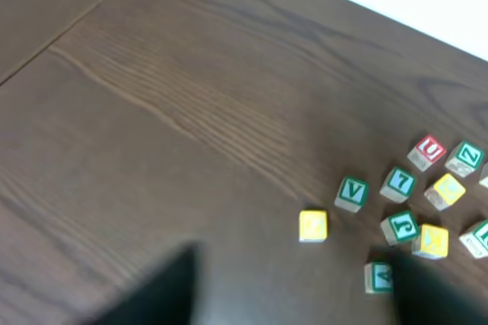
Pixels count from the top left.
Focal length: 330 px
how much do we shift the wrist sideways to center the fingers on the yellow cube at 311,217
Should be 2.5 centimeters right.
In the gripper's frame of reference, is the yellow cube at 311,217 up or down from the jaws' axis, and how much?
Move the gripper 16.9 centimeters down.
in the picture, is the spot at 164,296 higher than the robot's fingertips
No.
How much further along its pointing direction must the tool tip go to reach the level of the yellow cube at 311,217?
Approx. 23.0 centimeters.
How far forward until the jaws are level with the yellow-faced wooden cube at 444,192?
Around 25.8 centimeters to go.
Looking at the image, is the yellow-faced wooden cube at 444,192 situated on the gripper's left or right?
Hmm, right.
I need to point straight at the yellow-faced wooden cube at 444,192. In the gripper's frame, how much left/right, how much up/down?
Go 18.6 centimeters right and 15.5 centimeters down.
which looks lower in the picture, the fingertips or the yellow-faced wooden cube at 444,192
The fingertips are lower in the picture.
